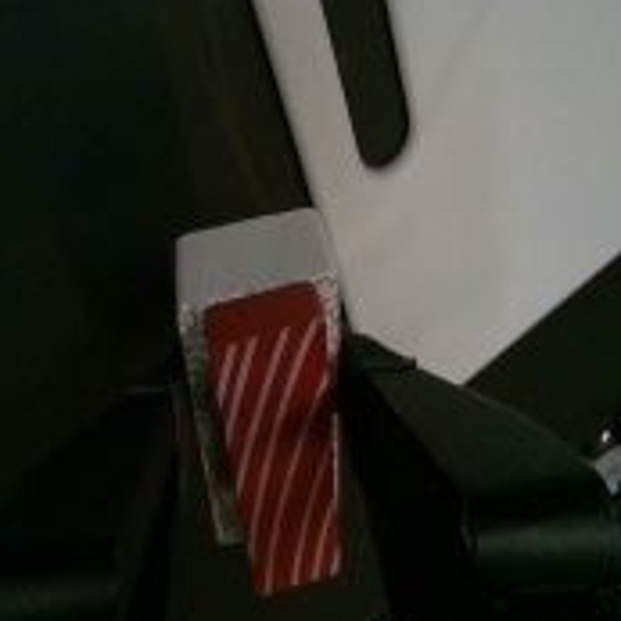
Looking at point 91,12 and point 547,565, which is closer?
point 547,565

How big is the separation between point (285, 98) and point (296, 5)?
2.3cm

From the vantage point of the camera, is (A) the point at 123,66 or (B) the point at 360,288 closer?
(A) the point at 123,66

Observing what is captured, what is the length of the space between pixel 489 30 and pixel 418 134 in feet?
0.127

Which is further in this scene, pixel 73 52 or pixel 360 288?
pixel 360 288

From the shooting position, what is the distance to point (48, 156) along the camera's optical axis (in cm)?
17.1

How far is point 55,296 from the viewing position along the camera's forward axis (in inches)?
7.40

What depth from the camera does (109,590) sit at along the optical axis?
0.068 metres

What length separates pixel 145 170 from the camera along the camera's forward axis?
185mm

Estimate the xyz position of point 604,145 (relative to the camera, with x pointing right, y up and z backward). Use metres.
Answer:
(0.129, 0.055, -0.257)

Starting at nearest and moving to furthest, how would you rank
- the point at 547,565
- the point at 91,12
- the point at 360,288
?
the point at 547,565, the point at 91,12, the point at 360,288

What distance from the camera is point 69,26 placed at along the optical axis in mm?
160

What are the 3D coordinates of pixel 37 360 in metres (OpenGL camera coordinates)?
(-0.098, -0.014, -0.194)

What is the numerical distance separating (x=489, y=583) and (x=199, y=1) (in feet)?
0.493

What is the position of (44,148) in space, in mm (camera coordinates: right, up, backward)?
(-84, 39, -170)

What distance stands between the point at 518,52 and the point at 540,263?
7.9 cm

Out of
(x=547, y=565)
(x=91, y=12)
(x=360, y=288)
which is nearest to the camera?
(x=547, y=565)

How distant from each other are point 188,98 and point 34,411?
0.103m

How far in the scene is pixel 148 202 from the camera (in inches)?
7.45

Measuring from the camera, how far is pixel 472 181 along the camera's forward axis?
0.784 ft

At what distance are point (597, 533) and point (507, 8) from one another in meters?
0.178

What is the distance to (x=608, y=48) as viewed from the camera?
0.239 m

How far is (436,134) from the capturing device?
224mm
